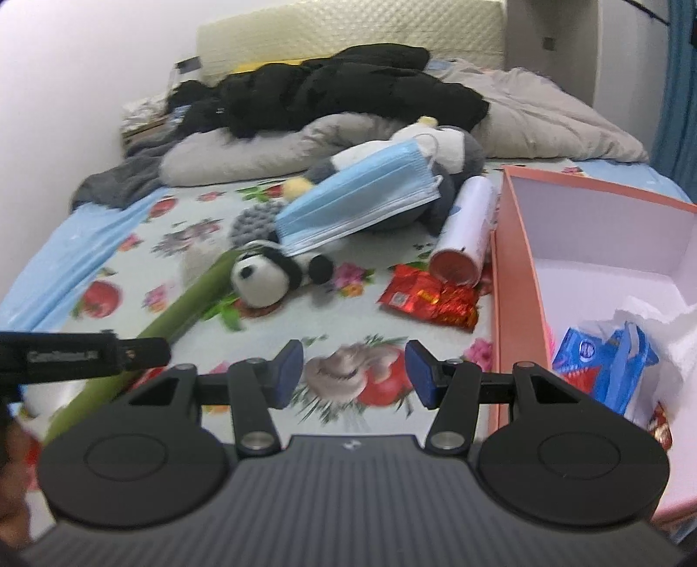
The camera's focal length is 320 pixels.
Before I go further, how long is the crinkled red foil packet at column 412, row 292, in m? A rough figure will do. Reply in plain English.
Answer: The overall length of the crinkled red foil packet at column 412, row 292 works out to 0.10 m.
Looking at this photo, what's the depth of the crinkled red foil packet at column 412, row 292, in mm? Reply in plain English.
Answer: From where the picture was taken, the crinkled red foil packet at column 412, row 292 is about 334 mm away.
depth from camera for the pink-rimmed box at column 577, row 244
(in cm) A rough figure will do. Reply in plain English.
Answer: From the lens, the pink-rimmed box at column 577, row 244 is about 34 cm away.
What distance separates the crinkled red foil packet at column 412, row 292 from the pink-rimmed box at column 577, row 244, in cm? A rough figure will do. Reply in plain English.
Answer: The segment joining the crinkled red foil packet at column 412, row 292 and the pink-rimmed box at column 577, row 244 has a length of 23 cm.
